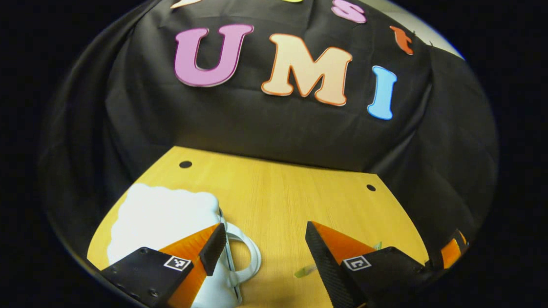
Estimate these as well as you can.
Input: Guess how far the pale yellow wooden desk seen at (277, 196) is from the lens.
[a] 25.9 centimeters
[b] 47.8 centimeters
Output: b
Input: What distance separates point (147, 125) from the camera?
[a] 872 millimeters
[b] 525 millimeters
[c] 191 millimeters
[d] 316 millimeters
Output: b
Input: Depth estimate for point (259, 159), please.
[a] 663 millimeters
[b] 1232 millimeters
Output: a
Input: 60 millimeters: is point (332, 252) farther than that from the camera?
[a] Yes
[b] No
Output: a
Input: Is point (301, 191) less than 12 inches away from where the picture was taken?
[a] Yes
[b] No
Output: b
